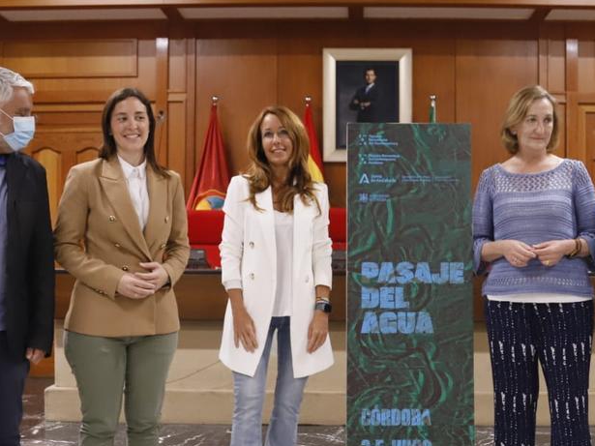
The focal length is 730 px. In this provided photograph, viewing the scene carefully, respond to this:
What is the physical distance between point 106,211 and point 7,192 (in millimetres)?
272

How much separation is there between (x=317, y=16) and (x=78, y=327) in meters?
4.64

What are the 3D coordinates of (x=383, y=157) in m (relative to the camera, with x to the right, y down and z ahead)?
(0.28, -0.21, 2.33)

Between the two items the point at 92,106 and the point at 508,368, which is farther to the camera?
the point at 92,106

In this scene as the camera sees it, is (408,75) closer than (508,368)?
No

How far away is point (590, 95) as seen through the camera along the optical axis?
242 inches

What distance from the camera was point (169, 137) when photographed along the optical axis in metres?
6.47

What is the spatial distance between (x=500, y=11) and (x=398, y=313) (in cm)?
435

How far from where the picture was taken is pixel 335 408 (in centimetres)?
430

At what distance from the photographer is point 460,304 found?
7.58 ft

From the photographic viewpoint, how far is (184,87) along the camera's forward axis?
6.45 metres

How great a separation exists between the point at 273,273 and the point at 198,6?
4219mm

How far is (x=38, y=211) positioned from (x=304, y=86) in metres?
4.42

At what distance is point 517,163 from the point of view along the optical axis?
2.36 m

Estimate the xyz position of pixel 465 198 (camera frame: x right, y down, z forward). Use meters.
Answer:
(0.55, -0.08, 2.32)

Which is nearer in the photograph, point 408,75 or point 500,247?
point 500,247

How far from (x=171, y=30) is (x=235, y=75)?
670 millimetres

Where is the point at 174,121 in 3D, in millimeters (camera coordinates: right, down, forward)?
(-1051, -875, 6454)

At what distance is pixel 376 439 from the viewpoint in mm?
2300

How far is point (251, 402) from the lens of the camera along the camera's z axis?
2265 mm

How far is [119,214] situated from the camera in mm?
2229
